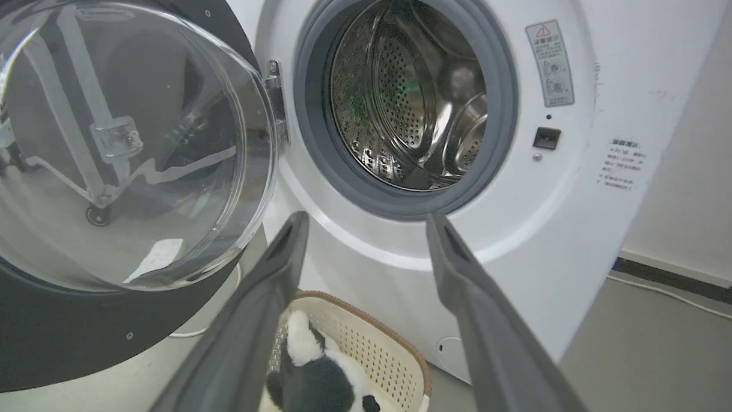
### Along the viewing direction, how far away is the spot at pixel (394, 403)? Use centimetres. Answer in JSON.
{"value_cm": 50.8}

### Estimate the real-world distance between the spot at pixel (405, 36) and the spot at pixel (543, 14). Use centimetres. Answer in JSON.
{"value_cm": 39.7}

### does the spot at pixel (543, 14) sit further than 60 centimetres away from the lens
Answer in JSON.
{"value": false}

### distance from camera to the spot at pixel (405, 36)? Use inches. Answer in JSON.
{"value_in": 24.2}

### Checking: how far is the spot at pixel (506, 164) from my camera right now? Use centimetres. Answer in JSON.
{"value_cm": 35.1}

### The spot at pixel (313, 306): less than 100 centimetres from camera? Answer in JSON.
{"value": true}

